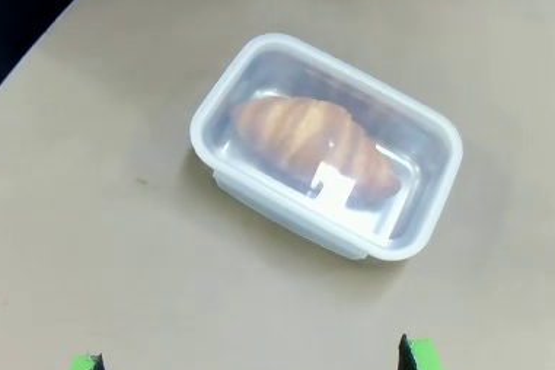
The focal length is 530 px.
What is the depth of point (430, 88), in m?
0.479
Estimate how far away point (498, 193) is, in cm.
44.5
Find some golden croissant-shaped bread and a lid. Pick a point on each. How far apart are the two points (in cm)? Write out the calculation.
Golden croissant-shaped bread: pixel (297, 133), depth ~ 40.6 cm
Lid: pixel (324, 147), depth ~ 40.3 cm
Offset across the image ~ 2.3 cm
Depth offset = 40.6 - 40.3 = 0.3 cm
Distance = sqrt(offset across the image**2 + depth offset**2) = sqrt(2.3**2 + 0.3**2) = 2.3 cm
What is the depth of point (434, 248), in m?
0.421
